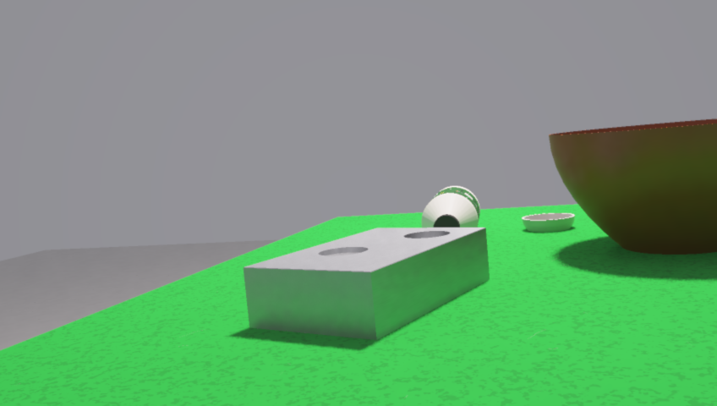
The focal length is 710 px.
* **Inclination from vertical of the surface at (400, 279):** 0°
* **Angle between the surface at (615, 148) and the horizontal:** 84°
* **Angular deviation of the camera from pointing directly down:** 85°
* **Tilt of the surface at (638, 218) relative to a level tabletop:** 55°
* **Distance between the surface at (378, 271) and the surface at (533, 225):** 47.9 cm
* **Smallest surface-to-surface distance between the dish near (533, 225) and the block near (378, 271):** 27.6 cm
